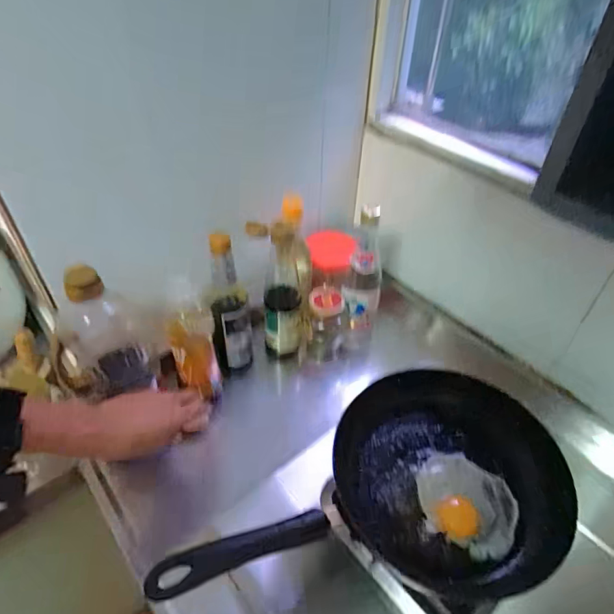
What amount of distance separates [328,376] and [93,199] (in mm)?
484

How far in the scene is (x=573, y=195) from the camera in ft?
1.827

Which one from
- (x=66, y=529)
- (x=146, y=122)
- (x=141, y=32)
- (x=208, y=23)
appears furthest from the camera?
(x=66, y=529)

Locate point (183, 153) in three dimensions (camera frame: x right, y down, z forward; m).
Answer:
(-0.169, -0.209, 0.604)

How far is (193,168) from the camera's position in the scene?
2.123 ft

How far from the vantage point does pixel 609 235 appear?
0.555 m

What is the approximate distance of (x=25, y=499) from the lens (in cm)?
59.7

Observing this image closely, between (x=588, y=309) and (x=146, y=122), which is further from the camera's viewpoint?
(x=588, y=309)

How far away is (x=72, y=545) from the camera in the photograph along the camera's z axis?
608 mm

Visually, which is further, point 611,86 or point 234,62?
point 611,86

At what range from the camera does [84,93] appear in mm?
486

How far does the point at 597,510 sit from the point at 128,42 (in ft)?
2.778

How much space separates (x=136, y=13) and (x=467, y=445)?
1.803 ft

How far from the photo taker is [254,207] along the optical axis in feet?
2.483

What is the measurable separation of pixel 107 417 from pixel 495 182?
0.581 m

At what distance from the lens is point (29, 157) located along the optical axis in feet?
2.068

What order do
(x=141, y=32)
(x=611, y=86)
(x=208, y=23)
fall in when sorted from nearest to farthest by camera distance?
1. (x=208, y=23)
2. (x=141, y=32)
3. (x=611, y=86)

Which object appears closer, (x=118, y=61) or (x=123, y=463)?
(x=118, y=61)

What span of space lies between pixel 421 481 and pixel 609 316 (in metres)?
0.349

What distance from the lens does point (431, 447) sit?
55.8 centimetres

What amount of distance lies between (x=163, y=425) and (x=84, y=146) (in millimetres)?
394

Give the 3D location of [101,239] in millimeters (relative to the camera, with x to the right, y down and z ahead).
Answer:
(-369, -121, 798)

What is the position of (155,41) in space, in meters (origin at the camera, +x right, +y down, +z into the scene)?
(-0.122, -0.212, 0.355)
